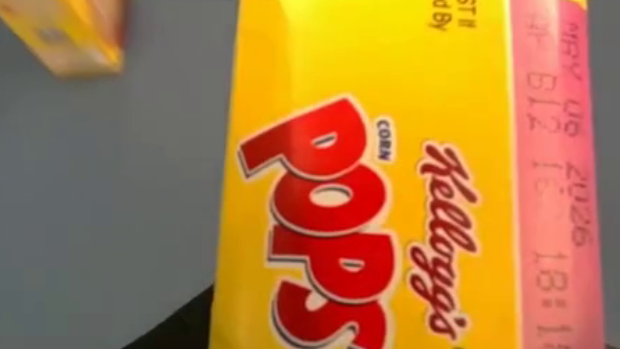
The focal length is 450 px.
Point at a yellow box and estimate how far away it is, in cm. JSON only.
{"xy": [406, 330], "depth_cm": 5.5}
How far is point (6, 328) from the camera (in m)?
0.22
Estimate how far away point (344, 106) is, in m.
0.06
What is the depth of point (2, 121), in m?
0.26
